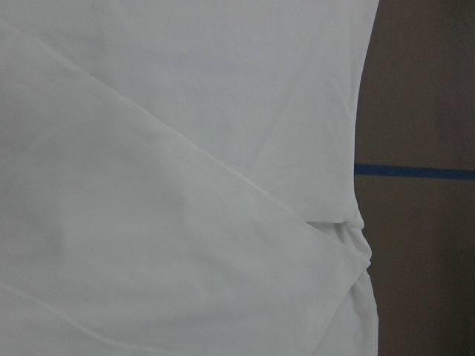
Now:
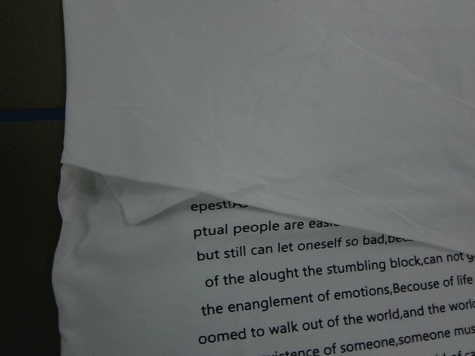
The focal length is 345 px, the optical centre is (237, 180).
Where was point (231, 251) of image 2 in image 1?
out of view
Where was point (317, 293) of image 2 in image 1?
out of view
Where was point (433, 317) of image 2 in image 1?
out of view
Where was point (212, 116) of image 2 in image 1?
out of view
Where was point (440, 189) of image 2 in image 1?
[168, 287]
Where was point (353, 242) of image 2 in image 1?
out of view
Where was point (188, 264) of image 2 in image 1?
out of view
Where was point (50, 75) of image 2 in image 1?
out of view
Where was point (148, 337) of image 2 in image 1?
out of view
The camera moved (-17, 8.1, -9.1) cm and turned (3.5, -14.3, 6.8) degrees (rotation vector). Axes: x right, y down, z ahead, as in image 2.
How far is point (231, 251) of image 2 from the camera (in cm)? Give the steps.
In image 1: out of view, so can't triangulate
Depth by eye ~ 28.8 cm
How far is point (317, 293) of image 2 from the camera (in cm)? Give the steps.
In image 1: out of view, so can't triangulate
Depth by eye ~ 29.5 cm
